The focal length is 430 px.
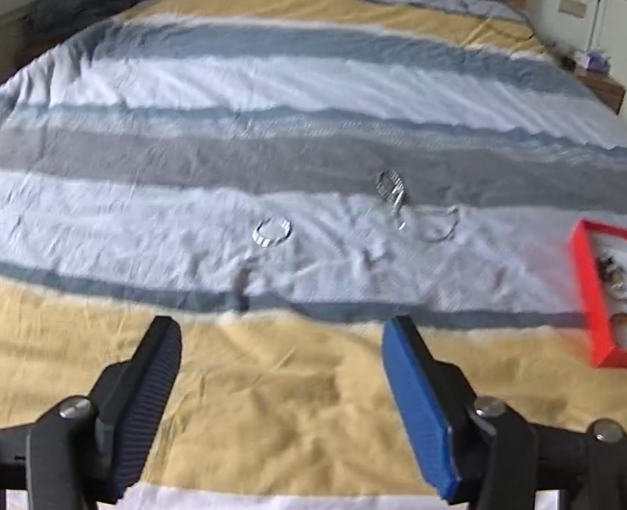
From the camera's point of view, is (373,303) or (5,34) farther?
(5,34)

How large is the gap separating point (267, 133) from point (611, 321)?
21.88 inches

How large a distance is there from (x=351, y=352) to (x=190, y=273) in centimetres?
17.9

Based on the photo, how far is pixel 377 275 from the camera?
443 mm

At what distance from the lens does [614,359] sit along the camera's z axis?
34.8 centimetres

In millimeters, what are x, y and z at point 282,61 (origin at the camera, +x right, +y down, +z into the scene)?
(-71, -455, 942)

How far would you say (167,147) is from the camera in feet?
2.011

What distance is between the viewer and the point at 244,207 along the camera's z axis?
51.0 centimetres

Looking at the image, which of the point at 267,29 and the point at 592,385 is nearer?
the point at 592,385

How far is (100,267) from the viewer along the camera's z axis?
1.355 feet

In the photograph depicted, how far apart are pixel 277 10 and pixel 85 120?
2.949 feet

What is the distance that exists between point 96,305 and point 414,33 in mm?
1313

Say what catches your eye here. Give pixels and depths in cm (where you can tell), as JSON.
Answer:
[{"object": "thin necklace", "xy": [440, 223]}, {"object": "coiled silver chain", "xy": [391, 188]}, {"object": "bed", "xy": [289, 132], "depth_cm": 65.9}, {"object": "silver bracelet", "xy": [273, 230]}]

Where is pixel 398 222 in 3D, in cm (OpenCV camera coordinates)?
(10.2, -3.8, 51.2)

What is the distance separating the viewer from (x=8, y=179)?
507mm

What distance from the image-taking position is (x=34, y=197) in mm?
486

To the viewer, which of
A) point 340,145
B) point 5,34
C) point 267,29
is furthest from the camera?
point 5,34

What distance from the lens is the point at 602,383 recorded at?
0.345m
